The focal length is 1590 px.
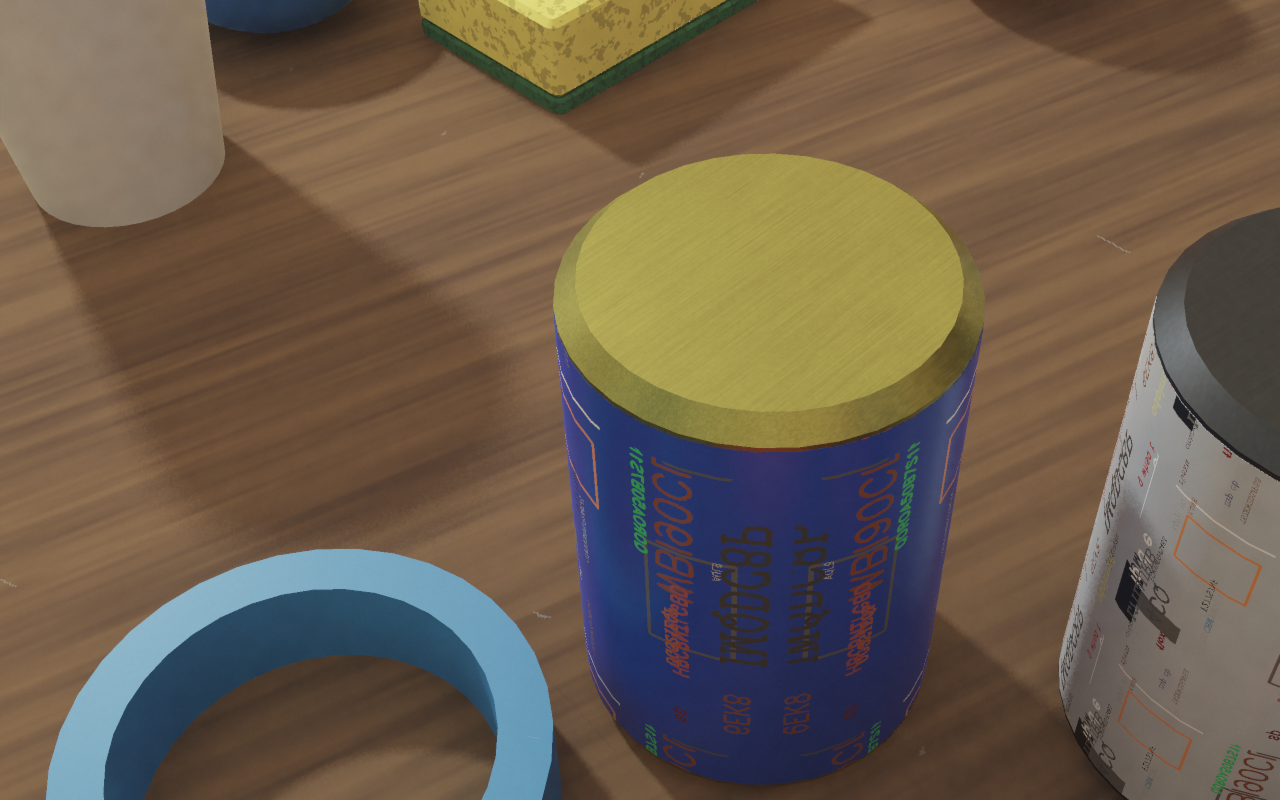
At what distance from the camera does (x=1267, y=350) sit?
10.00 inches

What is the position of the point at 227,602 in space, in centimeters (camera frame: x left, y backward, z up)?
(8.7, -33.3, -4.3)

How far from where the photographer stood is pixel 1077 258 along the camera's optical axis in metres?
0.436

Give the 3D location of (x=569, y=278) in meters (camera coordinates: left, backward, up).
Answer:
(0.012, -0.273, 0.021)

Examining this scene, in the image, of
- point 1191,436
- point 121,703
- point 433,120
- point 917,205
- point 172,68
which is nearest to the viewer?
point 1191,436

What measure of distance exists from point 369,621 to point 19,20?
183 millimetres

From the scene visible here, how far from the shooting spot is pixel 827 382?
25.2cm

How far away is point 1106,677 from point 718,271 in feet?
0.369

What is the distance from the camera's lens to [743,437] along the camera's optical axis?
0.249 metres

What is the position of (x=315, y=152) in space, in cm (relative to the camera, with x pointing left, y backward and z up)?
(9.8, -48.1, 7.5)

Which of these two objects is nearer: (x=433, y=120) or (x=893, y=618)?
(x=893, y=618)

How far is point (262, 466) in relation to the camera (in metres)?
0.392

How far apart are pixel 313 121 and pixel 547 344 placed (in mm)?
128

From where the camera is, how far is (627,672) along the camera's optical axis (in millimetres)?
313

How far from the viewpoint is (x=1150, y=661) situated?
289 millimetres

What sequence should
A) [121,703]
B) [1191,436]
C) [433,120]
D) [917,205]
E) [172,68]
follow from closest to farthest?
1. [1191,436]
2. [917,205]
3. [121,703]
4. [172,68]
5. [433,120]

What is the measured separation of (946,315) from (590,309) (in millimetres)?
59

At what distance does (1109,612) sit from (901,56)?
25.6 cm

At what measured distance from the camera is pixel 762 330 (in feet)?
0.856

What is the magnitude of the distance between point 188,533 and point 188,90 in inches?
5.35

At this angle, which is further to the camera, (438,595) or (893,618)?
(438,595)

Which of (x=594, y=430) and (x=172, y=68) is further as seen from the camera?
(x=172, y=68)

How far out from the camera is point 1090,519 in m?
0.372
